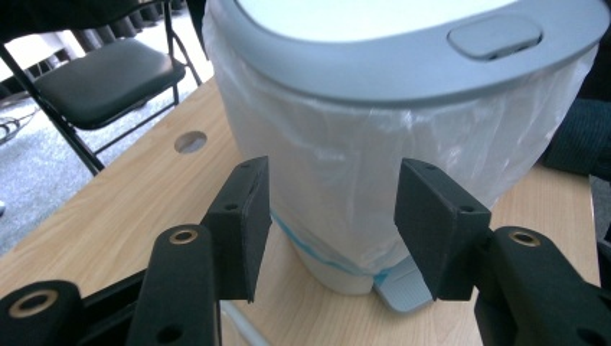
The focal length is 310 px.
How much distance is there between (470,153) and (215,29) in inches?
5.73

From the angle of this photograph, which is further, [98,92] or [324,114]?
[98,92]

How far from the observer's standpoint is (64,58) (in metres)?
1.62

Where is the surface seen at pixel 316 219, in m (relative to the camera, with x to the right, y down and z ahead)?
(0.007, 0.026, 0.174)

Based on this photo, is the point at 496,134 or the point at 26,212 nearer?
the point at 496,134

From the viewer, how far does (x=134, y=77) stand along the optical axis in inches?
35.63

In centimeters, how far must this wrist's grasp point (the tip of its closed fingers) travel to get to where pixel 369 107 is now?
3.4

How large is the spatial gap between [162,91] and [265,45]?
91.3 centimetres

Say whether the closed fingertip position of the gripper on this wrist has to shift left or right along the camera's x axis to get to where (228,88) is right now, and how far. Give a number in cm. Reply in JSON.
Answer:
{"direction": "left", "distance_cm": 5.0}

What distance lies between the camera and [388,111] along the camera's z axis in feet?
0.38

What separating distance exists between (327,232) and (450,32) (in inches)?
4.55

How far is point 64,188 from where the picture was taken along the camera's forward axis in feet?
4.01

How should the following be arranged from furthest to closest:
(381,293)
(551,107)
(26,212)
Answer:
(26,212) > (381,293) > (551,107)

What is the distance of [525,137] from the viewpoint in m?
0.15

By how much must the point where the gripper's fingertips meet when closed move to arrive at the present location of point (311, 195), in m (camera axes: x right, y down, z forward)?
(-0.007, 0.005, 0.044)

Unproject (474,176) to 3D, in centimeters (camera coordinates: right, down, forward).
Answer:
(8.4, 0.2, 15.3)

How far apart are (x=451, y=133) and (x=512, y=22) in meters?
0.06

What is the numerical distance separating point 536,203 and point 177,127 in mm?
506

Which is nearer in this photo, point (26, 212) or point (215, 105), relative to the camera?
point (215, 105)

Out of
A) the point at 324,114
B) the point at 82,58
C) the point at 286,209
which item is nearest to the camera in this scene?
the point at 324,114

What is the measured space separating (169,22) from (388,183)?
3.284ft

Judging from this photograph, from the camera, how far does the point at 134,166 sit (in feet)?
1.47

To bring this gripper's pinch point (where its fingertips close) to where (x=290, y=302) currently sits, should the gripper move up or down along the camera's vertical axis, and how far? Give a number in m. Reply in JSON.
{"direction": "down", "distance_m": 0.121}

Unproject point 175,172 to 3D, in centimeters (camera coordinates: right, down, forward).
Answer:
(-18.0, -0.1, 43.5)

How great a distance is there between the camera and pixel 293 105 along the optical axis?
127 millimetres

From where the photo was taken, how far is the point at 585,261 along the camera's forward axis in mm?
315

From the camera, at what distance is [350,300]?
304 mm
